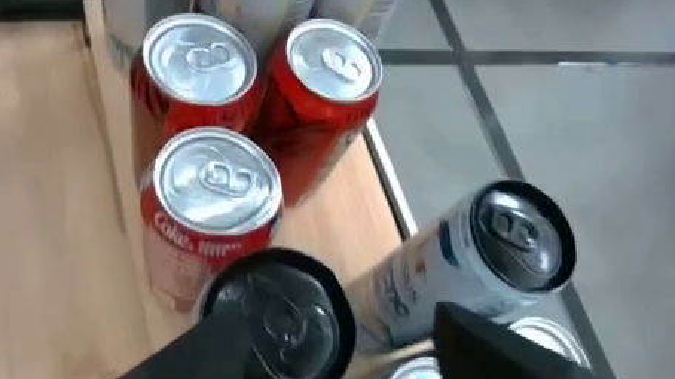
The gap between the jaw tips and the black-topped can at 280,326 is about 0.057 m.
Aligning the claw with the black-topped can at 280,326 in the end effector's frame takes 0.019 m to the left and 0.027 m down.
